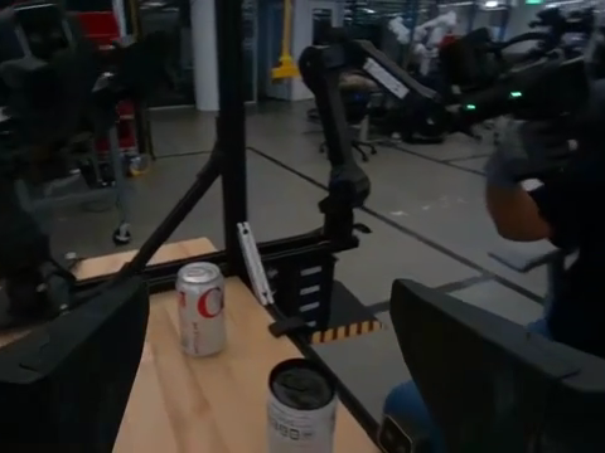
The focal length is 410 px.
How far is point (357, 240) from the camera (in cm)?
87.3
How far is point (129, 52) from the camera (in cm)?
33.8
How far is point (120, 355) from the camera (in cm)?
8.2
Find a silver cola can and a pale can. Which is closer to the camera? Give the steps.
Silver cola can: pixel (199, 278), depth ≈ 53.7 cm
Pale can: pixel (304, 402), depth ≈ 30.9 cm
Comparison: 30.9 < 53.7
Closer to the camera: pale can
